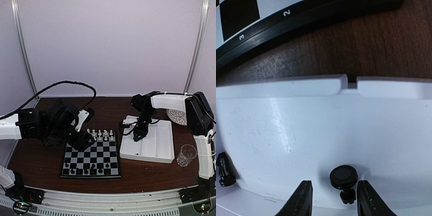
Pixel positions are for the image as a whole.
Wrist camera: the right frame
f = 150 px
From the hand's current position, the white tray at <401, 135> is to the right.
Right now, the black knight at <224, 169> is 4.0 inches from the gripper tips.
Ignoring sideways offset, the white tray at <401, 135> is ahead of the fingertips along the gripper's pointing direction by 0.3 inches.
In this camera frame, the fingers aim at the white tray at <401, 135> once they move up.
